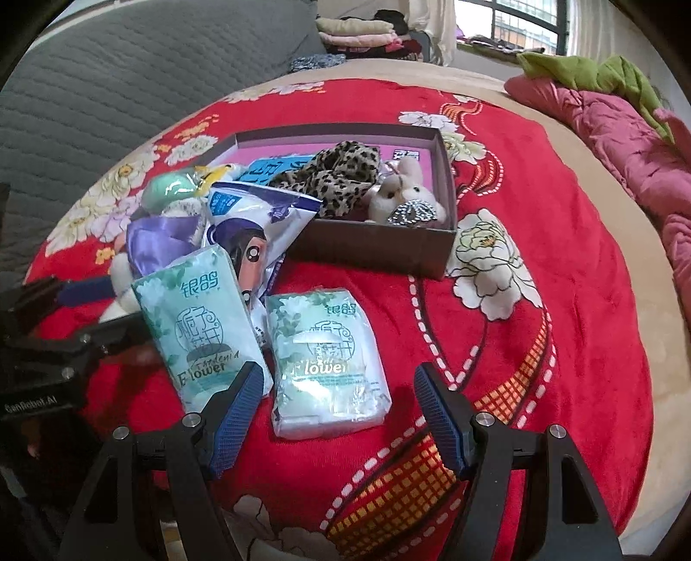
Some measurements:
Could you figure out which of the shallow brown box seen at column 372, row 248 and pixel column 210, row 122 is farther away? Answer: Pixel column 210, row 122
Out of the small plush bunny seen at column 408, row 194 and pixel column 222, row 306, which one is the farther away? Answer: The small plush bunny seen at column 408, row 194
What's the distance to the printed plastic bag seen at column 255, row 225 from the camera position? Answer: About 13.8 cm
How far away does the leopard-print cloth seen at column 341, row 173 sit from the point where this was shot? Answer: About 16.8 cm
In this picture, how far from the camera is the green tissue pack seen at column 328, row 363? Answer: About 12.3 cm
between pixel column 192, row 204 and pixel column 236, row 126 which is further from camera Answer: Pixel column 236, row 126
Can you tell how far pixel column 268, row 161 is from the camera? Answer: About 30.3 cm
